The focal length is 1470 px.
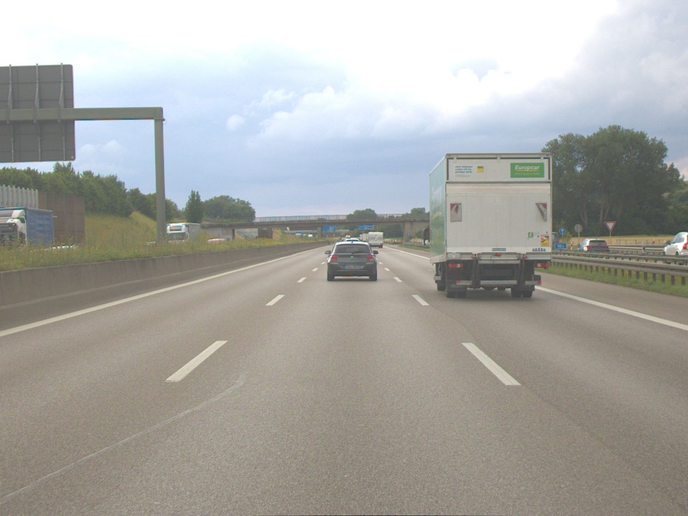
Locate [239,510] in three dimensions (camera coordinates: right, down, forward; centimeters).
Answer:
(-58, 140, 824)

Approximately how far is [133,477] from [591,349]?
11.4 metres

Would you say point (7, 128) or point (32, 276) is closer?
point (32, 276)

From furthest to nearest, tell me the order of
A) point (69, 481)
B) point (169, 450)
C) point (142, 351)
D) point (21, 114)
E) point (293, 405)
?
1. point (21, 114)
2. point (142, 351)
3. point (293, 405)
4. point (169, 450)
5. point (69, 481)

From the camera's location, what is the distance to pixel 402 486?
29.3 ft

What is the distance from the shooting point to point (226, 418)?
12.2 m

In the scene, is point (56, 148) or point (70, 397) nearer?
point (70, 397)

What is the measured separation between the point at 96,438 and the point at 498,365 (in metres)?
7.17

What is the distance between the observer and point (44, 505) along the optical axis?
8291 mm

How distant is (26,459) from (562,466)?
11.9 ft

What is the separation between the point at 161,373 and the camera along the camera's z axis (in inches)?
636

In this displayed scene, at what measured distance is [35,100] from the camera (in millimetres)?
66342

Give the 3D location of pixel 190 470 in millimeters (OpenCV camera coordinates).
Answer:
(-989, 1358, 9507)

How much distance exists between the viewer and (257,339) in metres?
21.2

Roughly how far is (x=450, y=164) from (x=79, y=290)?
10.6 metres

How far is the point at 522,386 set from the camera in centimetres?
1491

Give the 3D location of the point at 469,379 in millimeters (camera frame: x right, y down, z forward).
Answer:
(1319, 1276, 15487)

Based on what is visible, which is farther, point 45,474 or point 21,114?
point 21,114

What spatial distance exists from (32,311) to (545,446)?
722 inches

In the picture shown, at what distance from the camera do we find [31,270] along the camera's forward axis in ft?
92.0

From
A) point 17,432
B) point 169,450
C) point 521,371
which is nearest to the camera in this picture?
point 169,450

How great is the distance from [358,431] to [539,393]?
3270 mm

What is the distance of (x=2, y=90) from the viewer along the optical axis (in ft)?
218
